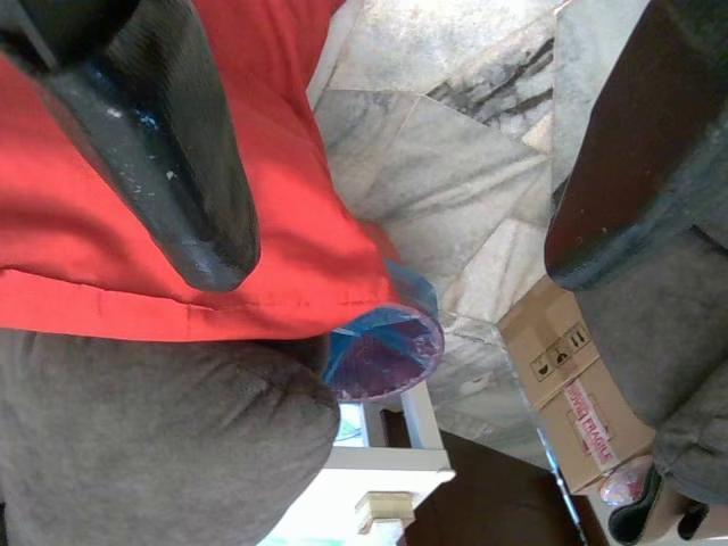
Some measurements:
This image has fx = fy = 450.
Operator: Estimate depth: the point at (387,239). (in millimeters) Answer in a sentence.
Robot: The distance from the camera to the point at (387,239) is 876 millimeters.
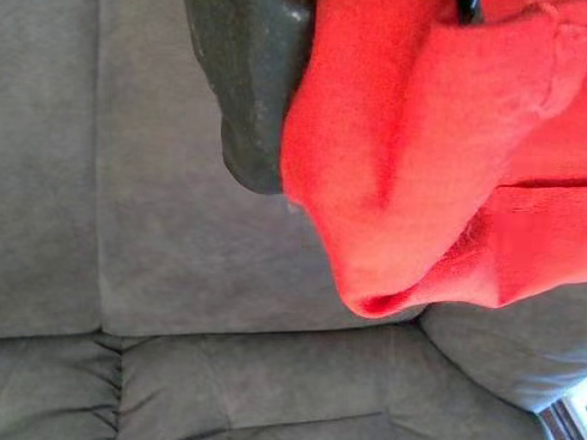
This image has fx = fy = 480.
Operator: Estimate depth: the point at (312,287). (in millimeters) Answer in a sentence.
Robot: The distance from the camera to the point at (312,287) is 602 millimeters.
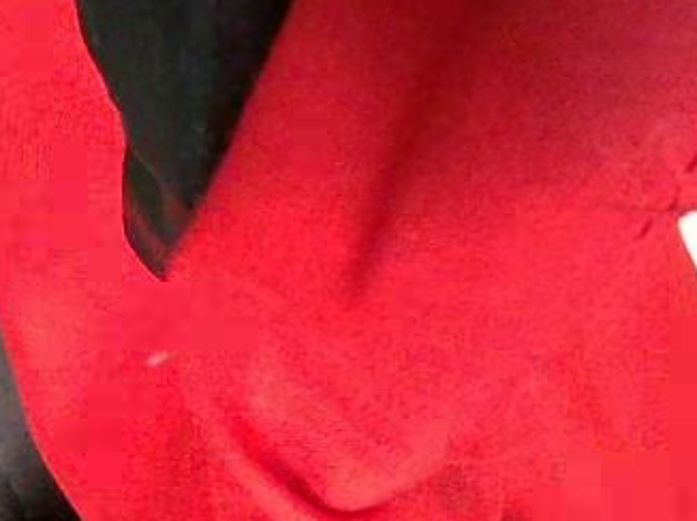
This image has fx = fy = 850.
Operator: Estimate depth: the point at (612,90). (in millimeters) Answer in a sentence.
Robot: The distance from the camera to the point at (612,90) is 57 millimeters.
